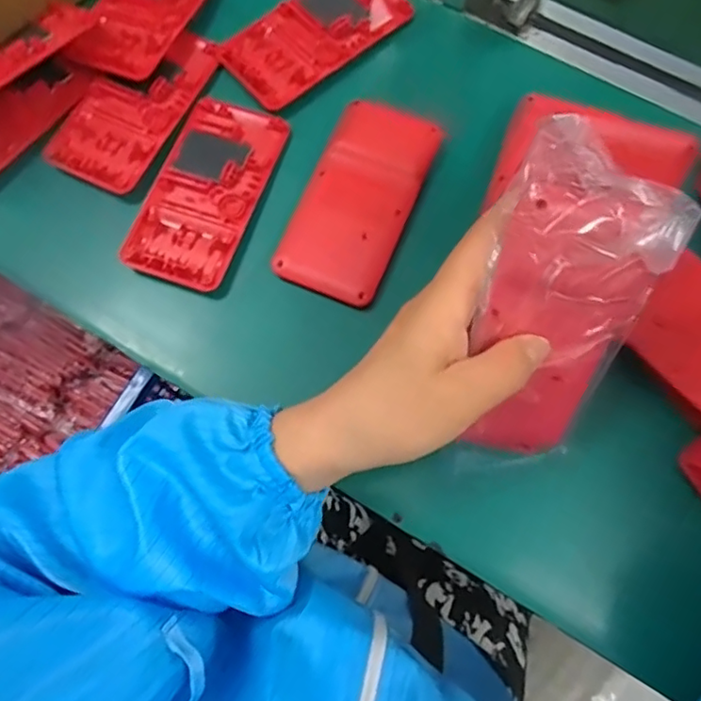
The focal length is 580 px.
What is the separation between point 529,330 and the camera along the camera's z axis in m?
0.25

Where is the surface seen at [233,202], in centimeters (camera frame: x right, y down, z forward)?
(-6.9, -8.7, 34.2)

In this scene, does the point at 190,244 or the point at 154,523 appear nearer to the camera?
the point at 154,523

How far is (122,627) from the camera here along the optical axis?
8.78 inches

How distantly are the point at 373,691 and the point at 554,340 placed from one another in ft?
0.56

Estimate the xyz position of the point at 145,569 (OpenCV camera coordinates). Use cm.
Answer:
(-8.3, 8.8, 23.5)

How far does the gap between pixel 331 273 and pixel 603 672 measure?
53.8cm

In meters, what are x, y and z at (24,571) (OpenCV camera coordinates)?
(-0.137, 0.093, 0.245)

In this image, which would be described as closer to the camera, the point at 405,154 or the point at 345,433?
the point at 345,433

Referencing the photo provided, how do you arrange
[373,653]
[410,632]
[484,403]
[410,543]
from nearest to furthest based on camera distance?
[484,403] → [373,653] → [410,632] → [410,543]

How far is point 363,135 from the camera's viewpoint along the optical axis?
1.124 ft

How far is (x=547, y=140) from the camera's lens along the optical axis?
218 millimetres

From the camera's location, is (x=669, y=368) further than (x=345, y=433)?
Yes

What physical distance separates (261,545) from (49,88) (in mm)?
312

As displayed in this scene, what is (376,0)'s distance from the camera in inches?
15.16

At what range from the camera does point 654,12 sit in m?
0.77

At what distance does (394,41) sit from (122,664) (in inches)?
14.81

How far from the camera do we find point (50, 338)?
878mm

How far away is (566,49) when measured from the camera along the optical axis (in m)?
0.38

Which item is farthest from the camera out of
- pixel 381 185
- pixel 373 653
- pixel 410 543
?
pixel 410 543

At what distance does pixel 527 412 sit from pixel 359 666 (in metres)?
0.14

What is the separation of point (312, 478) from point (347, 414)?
0.04 meters

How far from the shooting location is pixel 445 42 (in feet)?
1.26
